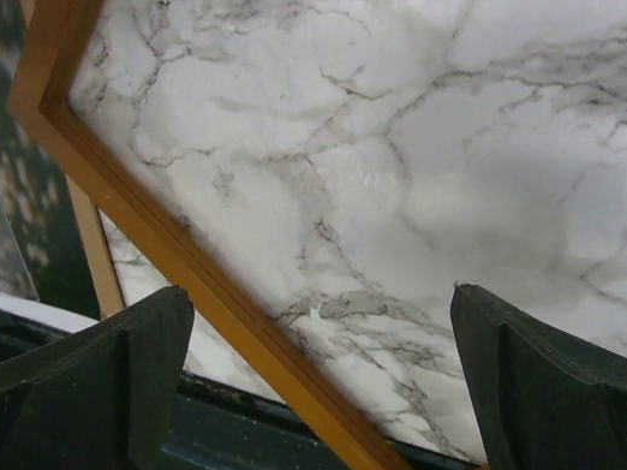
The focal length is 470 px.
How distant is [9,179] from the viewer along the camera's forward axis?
327 mm

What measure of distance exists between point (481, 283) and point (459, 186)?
0.045 metres

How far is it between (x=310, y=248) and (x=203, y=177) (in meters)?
0.070

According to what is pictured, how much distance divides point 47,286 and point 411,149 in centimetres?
29.6

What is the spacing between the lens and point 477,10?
16.7cm

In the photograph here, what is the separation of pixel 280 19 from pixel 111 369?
161 millimetres

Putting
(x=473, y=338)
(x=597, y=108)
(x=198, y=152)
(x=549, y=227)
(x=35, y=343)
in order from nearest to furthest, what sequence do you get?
(x=473, y=338), (x=597, y=108), (x=549, y=227), (x=198, y=152), (x=35, y=343)

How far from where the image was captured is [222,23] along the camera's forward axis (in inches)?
8.50

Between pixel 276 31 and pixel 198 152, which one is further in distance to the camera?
pixel 198 152

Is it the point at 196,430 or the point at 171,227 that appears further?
the point at 196,430

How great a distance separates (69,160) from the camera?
272mm

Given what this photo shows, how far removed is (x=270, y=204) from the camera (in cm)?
24.3

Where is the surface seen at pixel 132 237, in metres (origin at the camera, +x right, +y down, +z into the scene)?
(-0.103, 0.001, 0.275)

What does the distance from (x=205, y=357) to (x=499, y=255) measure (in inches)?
8.01

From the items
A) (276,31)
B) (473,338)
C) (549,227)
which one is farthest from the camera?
(276,31)

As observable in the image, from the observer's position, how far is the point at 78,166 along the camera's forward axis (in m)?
0.271

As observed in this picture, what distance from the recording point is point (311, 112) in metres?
0.213

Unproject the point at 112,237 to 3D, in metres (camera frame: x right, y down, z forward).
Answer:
(-0.129, 0.002, 0.310)

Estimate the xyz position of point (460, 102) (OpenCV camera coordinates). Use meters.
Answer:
(0.058, -0.052, 0.182)

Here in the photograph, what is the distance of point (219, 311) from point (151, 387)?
0.149m

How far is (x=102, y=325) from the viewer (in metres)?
0.111

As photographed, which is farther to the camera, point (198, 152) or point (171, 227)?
point (171, 227)

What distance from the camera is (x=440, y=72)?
0.181 meters
